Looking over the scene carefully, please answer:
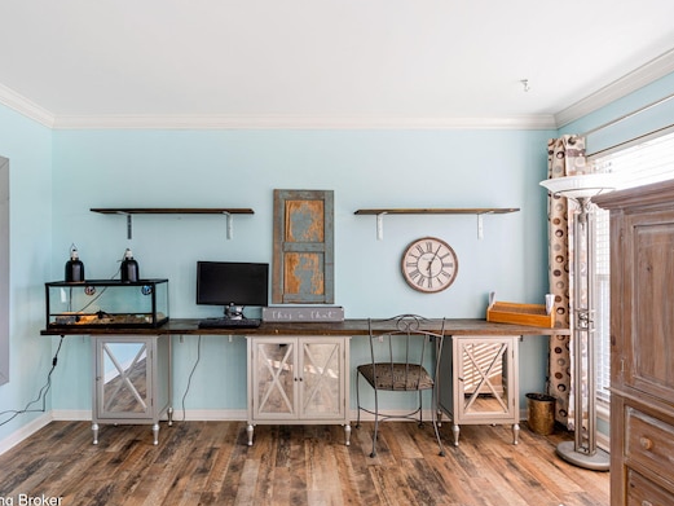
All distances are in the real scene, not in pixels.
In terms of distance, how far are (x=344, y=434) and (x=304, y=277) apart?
1273mm

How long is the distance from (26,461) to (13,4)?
9.15 ft

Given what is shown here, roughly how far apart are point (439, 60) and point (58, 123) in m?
3.11

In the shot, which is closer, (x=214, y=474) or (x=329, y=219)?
(x=214, y=474)

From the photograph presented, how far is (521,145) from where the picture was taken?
3.59 metres

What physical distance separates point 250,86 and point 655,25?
7.70 ft

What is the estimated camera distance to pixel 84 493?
2430mm

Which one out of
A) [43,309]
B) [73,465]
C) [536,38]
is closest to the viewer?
[536,38]

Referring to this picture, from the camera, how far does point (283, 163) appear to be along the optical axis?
3.53m

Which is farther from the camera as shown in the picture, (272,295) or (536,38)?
(272,295)

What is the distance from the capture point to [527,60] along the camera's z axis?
8.32 ft

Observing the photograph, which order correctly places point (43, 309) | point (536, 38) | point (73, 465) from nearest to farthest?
point (536, 38)
point (73, 465)
point (43, 309)

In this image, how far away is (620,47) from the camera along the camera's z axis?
7.84 feet

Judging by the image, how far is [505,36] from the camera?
225 cm

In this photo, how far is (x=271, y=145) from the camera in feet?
11.6

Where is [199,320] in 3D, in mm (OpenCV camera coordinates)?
(-1115, 544, 3368)

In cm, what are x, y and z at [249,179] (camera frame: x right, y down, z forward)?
(-75, -63, 353)

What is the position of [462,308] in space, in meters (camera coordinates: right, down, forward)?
(1.07, 0.47, 3.57)

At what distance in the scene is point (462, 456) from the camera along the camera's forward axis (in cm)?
294

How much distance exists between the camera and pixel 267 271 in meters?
3.39

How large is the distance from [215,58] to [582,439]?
353cm

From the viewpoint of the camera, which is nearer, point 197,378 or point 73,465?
point 73,465

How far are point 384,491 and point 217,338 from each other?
5.85ft
